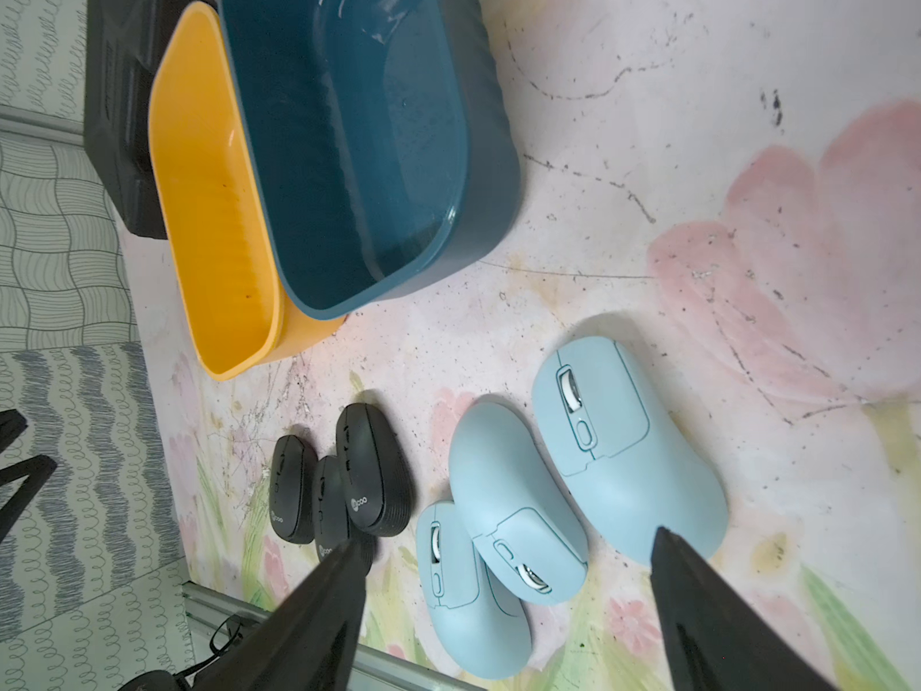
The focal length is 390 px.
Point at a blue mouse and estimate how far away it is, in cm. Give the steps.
Position in the image: (638, 481)
Edge pixels: (572, 496), (674, 425)
Span in pixels = √((674 - 572)² + (496 - 425)²) = 124 px
Actual span ≈ 5.5 cm
Depth = focal length · actual span / span in pixels = 390 · 5.5 / 124 = 17.3 cm
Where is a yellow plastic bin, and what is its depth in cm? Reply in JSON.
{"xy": [247, 322], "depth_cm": 36.5}
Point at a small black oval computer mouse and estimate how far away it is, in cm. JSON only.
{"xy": [335, 528], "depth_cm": 31.4}
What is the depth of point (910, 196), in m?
0.135
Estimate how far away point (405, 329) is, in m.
0.282
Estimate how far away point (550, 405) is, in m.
0.192
